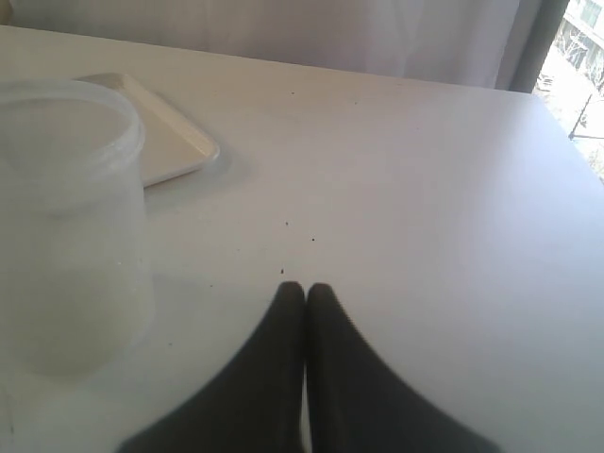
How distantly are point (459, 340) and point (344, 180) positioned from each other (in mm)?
170

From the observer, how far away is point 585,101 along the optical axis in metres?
1.61

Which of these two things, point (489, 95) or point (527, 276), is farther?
point (489, 95)

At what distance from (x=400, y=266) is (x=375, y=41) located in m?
0.40

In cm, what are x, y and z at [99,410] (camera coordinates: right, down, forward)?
(-9.5, 9.6, 22.2)

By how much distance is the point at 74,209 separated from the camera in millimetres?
176

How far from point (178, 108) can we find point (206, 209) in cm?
17.4

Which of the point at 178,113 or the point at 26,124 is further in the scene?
the point at 178,113

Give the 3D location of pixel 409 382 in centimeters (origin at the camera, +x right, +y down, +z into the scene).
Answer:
(5.7, 9.3, 24.8)

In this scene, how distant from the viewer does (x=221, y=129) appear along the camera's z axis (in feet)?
1.48

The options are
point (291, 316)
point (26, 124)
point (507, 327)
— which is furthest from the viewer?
point (507, 327)

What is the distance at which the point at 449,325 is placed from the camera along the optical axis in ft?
0.93

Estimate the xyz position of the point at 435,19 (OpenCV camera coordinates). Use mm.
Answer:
(174, -243, 604)

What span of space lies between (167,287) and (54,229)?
0.380 feet

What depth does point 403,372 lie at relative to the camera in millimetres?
253

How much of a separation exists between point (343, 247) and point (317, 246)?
19 mm

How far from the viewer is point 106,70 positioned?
537mm

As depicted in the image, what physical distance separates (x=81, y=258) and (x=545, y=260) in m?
0.31

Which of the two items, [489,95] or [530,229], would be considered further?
[489,95]

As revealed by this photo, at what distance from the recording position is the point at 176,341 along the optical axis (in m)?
0.26

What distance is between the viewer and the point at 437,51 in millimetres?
628

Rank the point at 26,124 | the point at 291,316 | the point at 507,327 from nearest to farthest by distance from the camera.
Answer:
1. the point at 291,316
2. the point at 26,124
3. the point at 507,327

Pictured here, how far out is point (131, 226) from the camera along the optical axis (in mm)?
206
